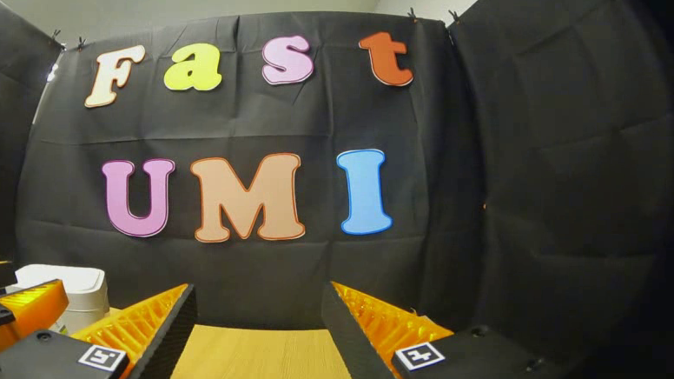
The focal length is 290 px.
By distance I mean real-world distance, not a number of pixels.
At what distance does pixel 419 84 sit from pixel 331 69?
36.4 centimetres

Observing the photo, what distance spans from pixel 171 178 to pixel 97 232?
0.40 meters

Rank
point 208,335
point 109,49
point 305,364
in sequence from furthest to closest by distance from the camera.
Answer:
point 109,49, point 208,335, point 305,364

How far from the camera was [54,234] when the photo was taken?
73.8 cm

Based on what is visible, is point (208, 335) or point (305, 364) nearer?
point (305, 364)

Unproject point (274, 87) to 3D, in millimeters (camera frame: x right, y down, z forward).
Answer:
(-215, -440, 1003)

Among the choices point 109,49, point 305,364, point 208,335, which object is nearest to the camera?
point 305,364

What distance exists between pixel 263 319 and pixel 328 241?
0.38 meters

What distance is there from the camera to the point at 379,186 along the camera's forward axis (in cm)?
98.1

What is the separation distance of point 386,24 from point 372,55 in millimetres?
263

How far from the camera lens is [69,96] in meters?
0.86

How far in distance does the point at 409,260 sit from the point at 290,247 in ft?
1.37

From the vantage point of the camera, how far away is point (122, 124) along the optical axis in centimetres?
88.0

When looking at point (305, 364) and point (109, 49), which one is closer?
point (305, 364)

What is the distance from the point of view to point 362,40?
109.8 centimetres

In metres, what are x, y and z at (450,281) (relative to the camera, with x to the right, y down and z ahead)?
(0.448, 0.375, 0.967)

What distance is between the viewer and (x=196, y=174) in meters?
0.90

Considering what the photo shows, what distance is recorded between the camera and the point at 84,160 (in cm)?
82.3

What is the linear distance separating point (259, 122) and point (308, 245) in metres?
0.52

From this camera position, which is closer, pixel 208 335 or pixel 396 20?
pixel 208 335

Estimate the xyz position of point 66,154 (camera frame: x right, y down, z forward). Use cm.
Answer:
(-113.7, -17.7, 80.9)

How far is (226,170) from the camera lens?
3.003 ft

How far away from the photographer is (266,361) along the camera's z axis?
0.63 m
